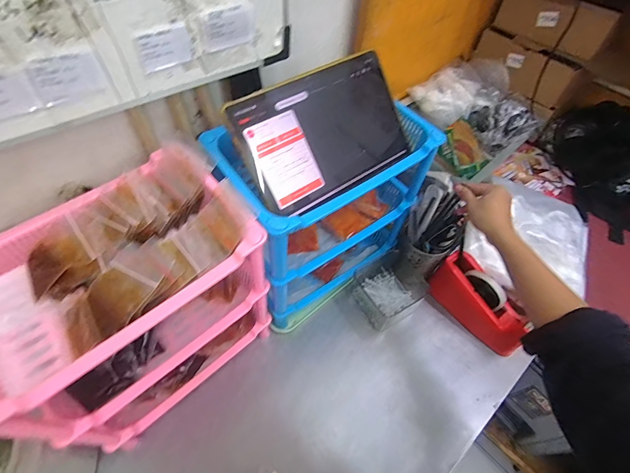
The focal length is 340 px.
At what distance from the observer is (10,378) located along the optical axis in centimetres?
33.0

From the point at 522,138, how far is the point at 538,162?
0.446 ft

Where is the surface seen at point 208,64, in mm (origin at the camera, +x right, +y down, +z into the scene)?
(-140, -226, 450)

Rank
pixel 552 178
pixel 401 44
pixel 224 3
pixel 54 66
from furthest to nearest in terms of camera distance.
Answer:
pixel 552 178, pixel 401 44, pixel 224 3, pixel 54 66

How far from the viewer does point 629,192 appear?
33.67 inches

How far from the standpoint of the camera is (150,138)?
483 mm

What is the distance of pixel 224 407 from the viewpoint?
61.3 cm

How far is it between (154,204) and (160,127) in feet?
0.476

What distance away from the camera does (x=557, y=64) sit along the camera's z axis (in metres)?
0.844

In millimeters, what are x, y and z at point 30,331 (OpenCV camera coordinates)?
(-305, 102, 367)

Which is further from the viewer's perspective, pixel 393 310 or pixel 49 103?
pixel 393 310

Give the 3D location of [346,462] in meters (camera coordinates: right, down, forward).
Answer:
(0.051, 0.370, 0.561)

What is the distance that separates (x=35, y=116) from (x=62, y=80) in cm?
4.7

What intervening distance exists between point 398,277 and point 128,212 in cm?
53.6

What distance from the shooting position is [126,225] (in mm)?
403

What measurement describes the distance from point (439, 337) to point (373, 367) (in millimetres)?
156

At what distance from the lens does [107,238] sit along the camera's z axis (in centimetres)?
39.4

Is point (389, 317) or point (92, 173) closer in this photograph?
point (92, 173)

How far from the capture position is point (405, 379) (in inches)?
25.07

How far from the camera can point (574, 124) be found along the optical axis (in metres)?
0.931

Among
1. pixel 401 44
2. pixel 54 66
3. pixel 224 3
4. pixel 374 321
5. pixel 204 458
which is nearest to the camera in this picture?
pixel 54 66

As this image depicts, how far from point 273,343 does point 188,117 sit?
0.425 m

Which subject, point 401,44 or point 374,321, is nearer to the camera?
point 374,321
